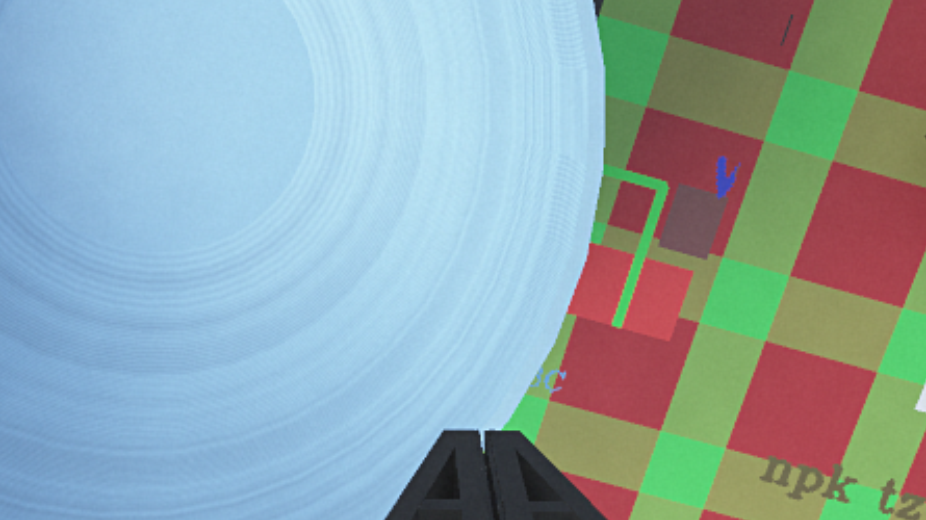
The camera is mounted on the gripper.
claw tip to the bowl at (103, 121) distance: 15.8 cm
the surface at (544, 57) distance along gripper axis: 6.9 cm
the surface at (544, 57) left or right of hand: Right
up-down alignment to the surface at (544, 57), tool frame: 5.9 cm up
